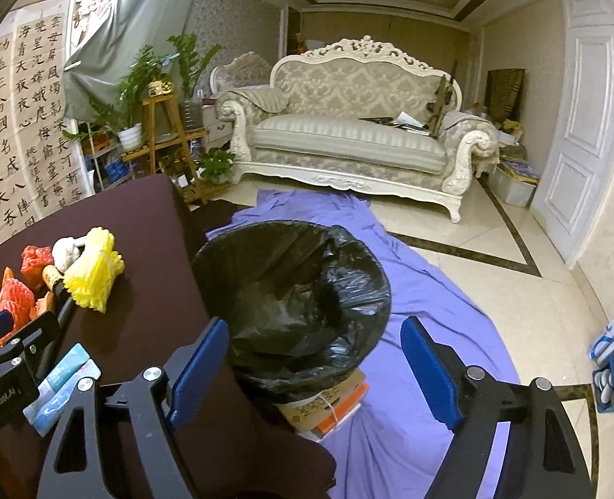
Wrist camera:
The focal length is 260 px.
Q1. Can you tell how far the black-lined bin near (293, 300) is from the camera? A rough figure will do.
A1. 0.4 m

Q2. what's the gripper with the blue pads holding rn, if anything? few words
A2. nothing, jaws are open

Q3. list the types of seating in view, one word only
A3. sofa

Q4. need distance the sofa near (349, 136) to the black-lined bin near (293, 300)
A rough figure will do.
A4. 1.3 m

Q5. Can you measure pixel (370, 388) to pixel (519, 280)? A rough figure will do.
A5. 1.0 m

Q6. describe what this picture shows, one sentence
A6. A wrist-camera view of a living room with open blue-padded gripper jaws in front of a black-lined bin, a dark-covered table with colorful netted items on the left, and an ornate cream sofa and potted plants behind.

